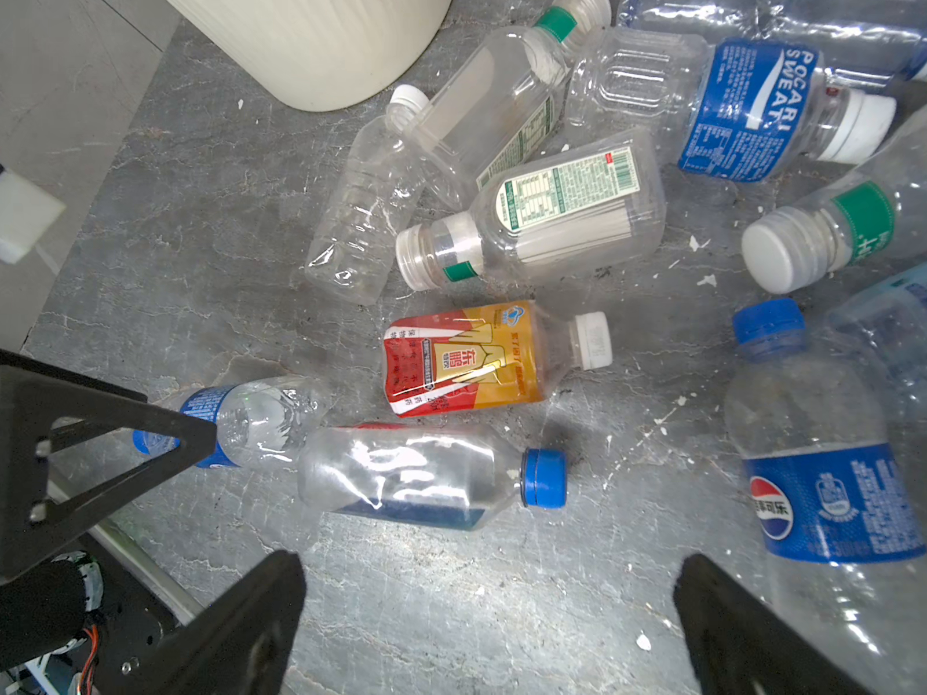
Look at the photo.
What's the distance from my viewpoint to the green-label bottle at pixel (535, 221)? Use cm. The camera is 21.6 cm from the green-label bottle at pixel (535, 221).
Relative to the gripper, how far over to the left or right is the orange-red bottle at pixel (463, 360)? Use cm. From here, 1.3 cm left.
how much do we shift the wrist sideways to center the fingers on the Pocari Sweat bottle at pixel (741, 108)
Use cm. 13.1 cm right, approximately.
Tell me the sideways distance I'd have to cover to line up with the green-label bottle at pixel (535, 221). Use cm. Roughly 2.8 cm right.
How far past the fingertips, in the pointing direction, is the Pocari Sweat bottle at pixel (741, 108)? Use cm. Roughly 16.5 cm.
